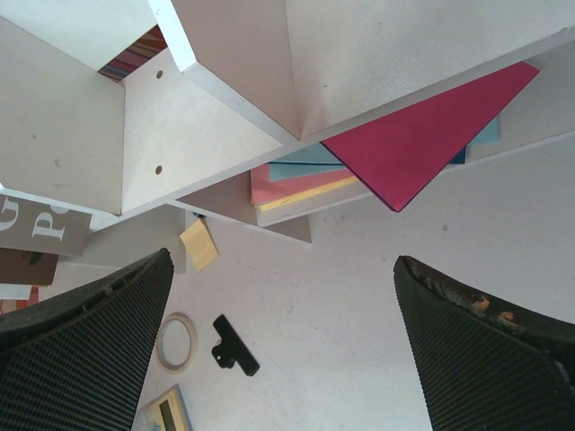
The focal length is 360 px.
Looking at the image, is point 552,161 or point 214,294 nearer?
point 552,161

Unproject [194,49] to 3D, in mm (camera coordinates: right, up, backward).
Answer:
(-39, 72, -149)

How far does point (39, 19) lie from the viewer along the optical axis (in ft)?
0.89

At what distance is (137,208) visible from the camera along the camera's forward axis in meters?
0.30

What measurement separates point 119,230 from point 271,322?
259mm

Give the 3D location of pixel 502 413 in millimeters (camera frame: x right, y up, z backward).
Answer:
(47, -42, -77)

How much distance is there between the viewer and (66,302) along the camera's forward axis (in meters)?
0.09

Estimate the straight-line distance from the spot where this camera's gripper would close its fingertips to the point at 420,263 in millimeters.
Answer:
54

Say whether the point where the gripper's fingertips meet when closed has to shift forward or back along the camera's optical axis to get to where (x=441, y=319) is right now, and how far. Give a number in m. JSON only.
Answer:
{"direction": "back", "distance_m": 0.044}

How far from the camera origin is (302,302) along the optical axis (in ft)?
1.56

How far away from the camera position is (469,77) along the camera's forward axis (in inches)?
7.12

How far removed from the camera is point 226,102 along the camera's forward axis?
178mm

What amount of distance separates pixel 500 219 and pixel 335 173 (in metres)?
0.19

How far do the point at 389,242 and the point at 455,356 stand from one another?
343 millimetres

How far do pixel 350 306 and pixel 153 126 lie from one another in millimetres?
302

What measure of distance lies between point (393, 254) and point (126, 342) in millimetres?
363

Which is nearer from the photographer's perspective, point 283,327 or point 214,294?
point 283,327

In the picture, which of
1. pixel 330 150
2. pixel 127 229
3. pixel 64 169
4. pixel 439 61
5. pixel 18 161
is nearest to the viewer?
pixel 439 61

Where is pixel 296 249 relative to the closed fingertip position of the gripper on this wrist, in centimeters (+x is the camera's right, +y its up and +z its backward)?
(1.6, -2.4, -35.0)

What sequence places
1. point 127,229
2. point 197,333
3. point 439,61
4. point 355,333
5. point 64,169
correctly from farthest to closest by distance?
point 197,333 → point 127,229 → point 355,333 → point 64,169 → point 439,61

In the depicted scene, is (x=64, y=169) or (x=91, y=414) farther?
(x=64, y=169)

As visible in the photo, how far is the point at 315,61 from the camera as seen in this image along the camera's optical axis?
0.744 feet

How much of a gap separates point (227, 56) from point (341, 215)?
1.069 ft

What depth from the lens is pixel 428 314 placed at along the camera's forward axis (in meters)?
0.12

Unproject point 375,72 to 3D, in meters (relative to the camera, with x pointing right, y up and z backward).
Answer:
(0.051, 0.084, -0.202)

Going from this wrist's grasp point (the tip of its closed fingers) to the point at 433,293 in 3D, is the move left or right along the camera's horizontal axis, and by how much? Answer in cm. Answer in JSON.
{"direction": "right", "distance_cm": 4.8}

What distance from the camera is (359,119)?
0.680 ft
